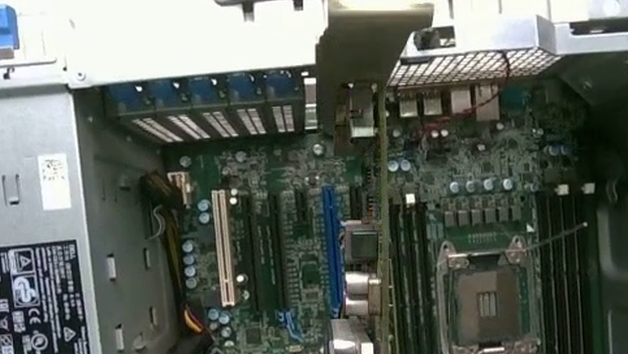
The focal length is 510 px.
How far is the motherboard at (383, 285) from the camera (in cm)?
39.3
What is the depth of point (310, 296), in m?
0.391
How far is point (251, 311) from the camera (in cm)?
38.9
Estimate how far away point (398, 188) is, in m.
0.390
